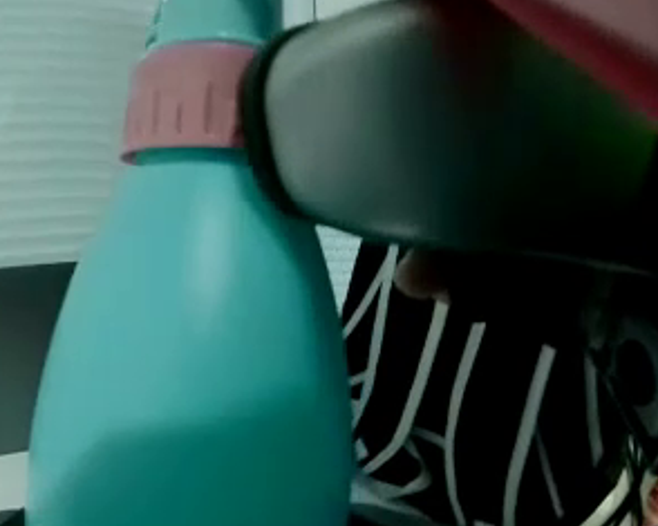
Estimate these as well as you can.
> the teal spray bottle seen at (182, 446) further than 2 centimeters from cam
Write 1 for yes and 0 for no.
1
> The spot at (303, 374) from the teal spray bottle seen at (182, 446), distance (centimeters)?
2.3 centimeters
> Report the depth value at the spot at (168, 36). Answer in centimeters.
5.9 centimeters
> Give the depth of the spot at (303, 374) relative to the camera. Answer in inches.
2.1 inches
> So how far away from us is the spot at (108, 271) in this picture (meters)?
0.047 meters
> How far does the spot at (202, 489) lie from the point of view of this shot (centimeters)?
4.0 centimeters
